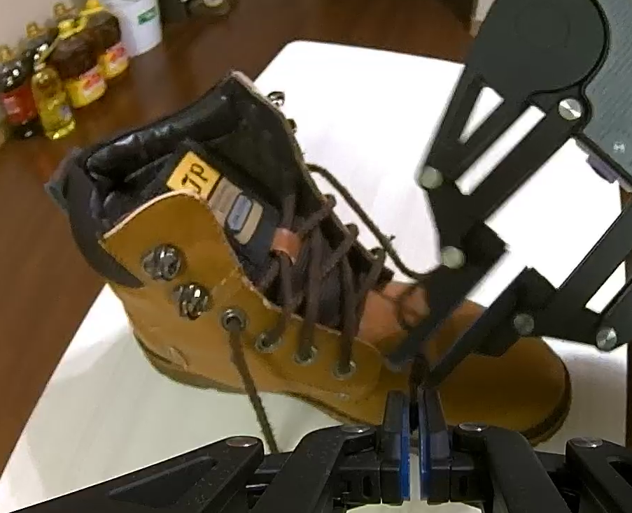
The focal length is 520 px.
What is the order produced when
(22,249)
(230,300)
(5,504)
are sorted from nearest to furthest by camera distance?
(230,300) → (5,504) → (22,249)

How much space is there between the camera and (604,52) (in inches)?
4.79

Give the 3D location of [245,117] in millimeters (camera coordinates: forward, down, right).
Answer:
(253, -69, -36)

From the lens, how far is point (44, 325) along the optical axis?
3.818 ft

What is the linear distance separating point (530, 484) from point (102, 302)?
0.39m

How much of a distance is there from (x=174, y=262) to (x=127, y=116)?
5.545 ft

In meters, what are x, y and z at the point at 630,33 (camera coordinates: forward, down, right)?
(0.116, -0.064, 0.084)

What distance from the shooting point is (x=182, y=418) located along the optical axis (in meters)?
0.33

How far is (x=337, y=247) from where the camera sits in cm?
26.8

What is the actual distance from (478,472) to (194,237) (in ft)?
0.46

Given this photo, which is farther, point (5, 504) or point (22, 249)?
point (22, 249)

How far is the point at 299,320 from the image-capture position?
0.769 ft

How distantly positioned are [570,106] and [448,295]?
7.0cm

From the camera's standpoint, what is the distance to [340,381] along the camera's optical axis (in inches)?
9.72

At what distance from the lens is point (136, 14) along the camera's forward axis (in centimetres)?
186.0

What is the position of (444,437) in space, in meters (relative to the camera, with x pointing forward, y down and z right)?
(0.100, 0.037, 0.025)

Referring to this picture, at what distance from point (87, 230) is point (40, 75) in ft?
5.40

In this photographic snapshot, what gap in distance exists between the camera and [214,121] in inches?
9.97

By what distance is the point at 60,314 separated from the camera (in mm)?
1181

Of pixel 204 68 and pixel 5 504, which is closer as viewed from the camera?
pixel 5 504

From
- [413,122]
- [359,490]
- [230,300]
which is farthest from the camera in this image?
[413,122]

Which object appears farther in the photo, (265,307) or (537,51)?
(265,307)

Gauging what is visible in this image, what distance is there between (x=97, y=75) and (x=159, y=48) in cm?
39.4
